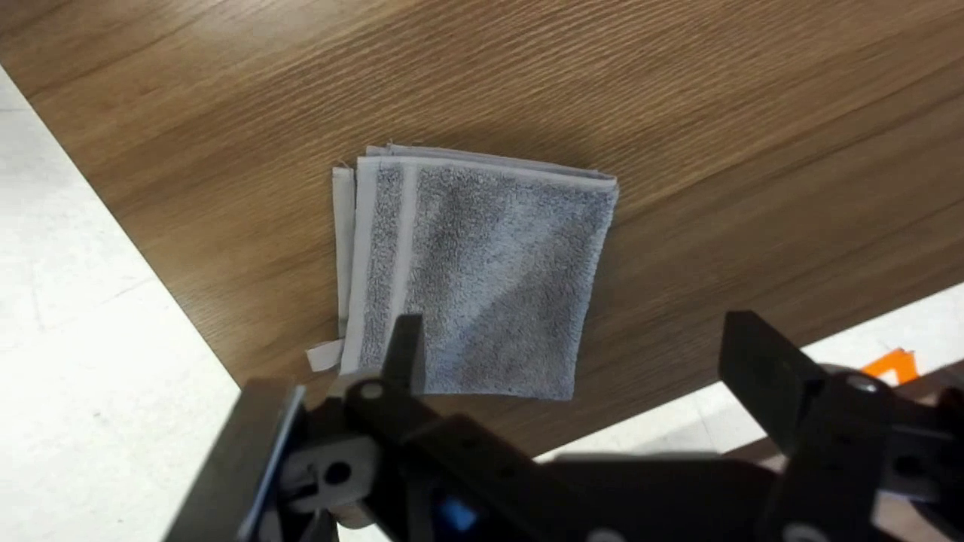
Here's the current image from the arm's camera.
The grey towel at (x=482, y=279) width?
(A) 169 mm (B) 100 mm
A
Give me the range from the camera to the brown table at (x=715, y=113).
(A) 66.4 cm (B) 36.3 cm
B
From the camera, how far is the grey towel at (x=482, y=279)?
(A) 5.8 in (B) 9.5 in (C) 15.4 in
C
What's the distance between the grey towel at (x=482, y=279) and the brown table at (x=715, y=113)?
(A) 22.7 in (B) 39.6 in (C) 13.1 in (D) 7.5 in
D
